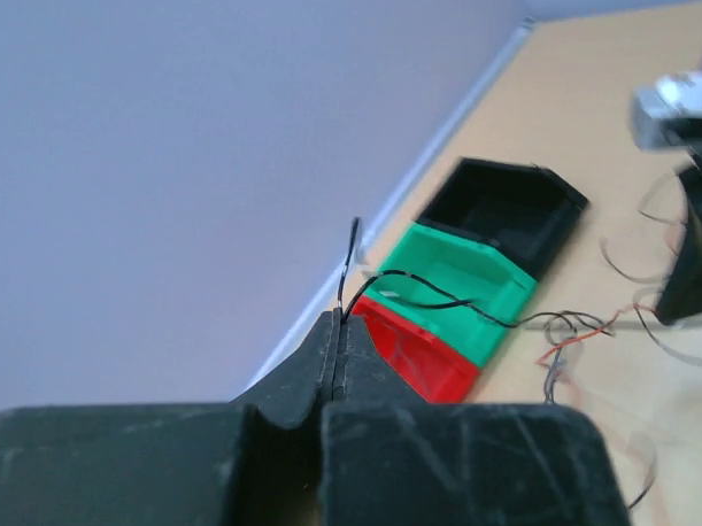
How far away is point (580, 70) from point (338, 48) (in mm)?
388

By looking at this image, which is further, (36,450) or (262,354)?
(262,354)

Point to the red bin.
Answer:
(421, 352)

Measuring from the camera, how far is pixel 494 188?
2.056 feet

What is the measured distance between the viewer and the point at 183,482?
0.101 ft

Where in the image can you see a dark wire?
[440,306]

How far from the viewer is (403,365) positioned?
585 mm

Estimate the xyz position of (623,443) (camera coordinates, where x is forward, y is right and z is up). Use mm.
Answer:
(397, 248, -165)

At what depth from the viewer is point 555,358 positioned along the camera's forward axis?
47.7 centimetres

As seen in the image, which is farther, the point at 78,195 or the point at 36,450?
the point at 78,195

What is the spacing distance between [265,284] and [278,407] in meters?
0.659

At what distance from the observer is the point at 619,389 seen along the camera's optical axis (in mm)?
423

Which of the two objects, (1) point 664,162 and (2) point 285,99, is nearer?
(1) point 664,162

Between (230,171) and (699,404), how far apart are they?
1.951 feet

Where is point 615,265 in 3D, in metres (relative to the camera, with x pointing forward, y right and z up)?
(0.496, 0.298, -0.003)

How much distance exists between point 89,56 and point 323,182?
1.136 feet

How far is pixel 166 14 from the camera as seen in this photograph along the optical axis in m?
0.541

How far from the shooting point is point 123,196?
0.568m

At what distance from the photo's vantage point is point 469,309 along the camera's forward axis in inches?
22.61
